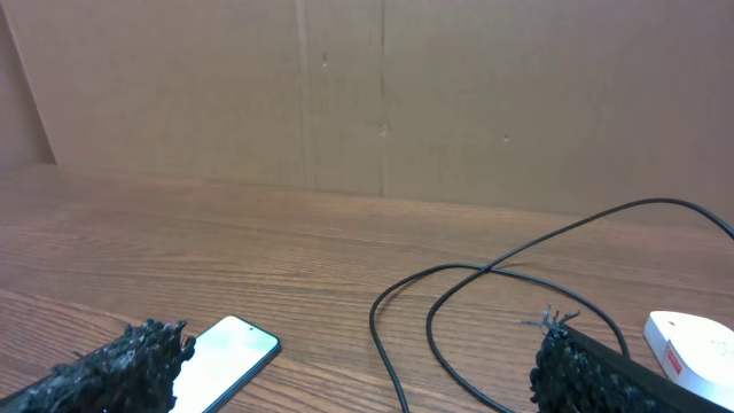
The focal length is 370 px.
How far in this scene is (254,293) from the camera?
42.5cm

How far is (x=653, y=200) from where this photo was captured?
0.54 metres

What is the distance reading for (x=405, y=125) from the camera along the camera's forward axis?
612 mm

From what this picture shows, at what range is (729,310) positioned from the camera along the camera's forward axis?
0.38 meters

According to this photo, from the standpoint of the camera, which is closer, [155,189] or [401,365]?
[401,365]

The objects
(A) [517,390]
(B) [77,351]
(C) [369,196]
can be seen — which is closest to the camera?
(A) [517,390]

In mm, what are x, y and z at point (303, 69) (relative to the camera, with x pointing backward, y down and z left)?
(-628, -229, 102)

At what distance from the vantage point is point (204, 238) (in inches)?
21.46

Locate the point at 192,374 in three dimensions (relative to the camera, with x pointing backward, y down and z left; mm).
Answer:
(-314, 144, 146)

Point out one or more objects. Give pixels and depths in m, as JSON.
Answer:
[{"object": "strip", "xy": [694, 343], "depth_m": 0.270}, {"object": "cardboard wall", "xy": [379, 93], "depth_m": 0.605}]

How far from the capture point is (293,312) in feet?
1.29

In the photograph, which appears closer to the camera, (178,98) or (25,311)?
(25,311)

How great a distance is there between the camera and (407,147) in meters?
0.62

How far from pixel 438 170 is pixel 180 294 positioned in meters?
0.42

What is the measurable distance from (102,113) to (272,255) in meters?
0.60

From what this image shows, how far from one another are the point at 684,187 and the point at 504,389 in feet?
1.46

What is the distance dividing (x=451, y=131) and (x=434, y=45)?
13.2 centimetres

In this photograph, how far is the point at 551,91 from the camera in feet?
1.74
